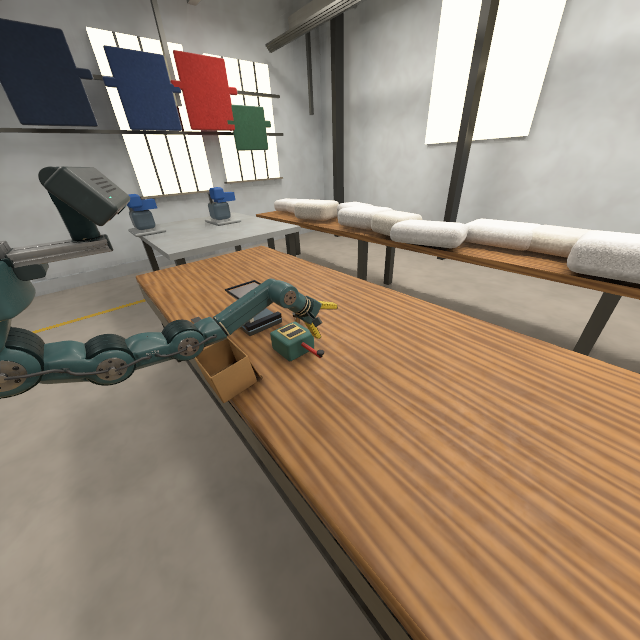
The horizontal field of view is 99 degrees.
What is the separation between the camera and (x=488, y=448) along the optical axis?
2.321 feet

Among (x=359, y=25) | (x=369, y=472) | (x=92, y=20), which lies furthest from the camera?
(x=359, y=25)

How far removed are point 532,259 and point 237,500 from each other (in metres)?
2.503

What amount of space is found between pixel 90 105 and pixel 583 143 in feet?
18.720

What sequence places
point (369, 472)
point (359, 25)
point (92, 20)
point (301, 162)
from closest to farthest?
point (369, 472) → point (92, 20) → point (359, 25) → point (301, 162)

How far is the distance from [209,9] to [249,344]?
18.206ft

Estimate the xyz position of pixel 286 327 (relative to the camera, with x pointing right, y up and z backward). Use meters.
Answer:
(-0.135, -0.030, -1.095)

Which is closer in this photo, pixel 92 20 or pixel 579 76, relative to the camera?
pixel 579 76

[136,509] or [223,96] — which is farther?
[223,96]

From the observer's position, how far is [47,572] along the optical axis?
1.147 metres

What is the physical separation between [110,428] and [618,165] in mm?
5324

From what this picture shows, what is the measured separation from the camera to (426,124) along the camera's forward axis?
423.6 cm

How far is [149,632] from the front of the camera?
98.5 centimetres

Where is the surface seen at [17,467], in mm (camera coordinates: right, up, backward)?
(-1747, -852, -1568)

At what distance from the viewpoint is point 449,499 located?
60.7 centimetres

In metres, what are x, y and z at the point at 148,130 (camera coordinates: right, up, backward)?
(-2.479, 2.739, -3.926)

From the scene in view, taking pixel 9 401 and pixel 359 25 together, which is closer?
pixel 9 401

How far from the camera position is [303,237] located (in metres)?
6.024

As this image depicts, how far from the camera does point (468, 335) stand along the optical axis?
115.0 cm

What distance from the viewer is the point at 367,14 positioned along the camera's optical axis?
4308 mm

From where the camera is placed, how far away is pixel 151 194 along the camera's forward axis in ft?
13.830

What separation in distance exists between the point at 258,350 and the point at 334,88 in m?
5.440

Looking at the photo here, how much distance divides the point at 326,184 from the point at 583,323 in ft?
17.722
